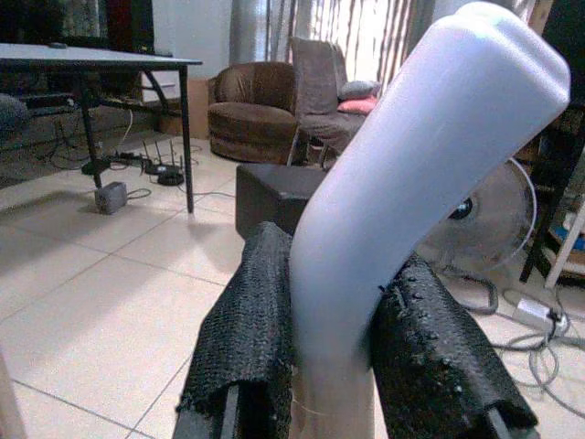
Operator: Is pixel column 317, row 231 more distant from the camera than 10 centimetres?
Robot: no
Operator: Roughly how far is pixel column 292, row 299 from pixel column 313, row 389 in the actual scene? Roughly is fine.
Robot: 2 centimetres
Operator: Estimate the camera's range to pixel column 292, row 299. Roughly is fine.
Robot: 8 centimetres
Operator: If I drew a straight line from pixel column 557, row 289 to pixel column 328, row 224, how long would it be? Roughly is fine.
Robot: 150 centimetres
